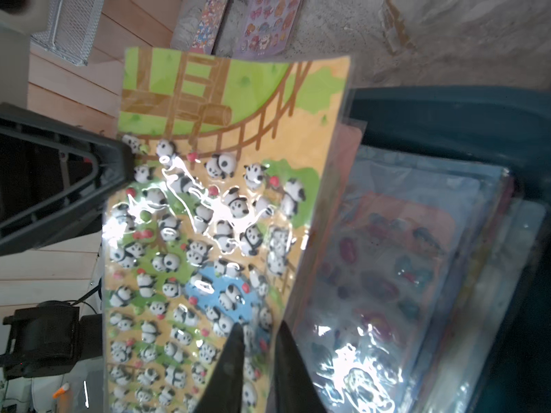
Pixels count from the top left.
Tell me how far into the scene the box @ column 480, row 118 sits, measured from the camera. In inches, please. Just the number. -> 3.5
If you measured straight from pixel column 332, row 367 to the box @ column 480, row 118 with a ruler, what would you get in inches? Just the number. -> 4.7
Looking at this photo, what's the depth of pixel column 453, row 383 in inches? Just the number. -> 3.9
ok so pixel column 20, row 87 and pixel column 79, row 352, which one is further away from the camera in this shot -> pixel column 79, row 352
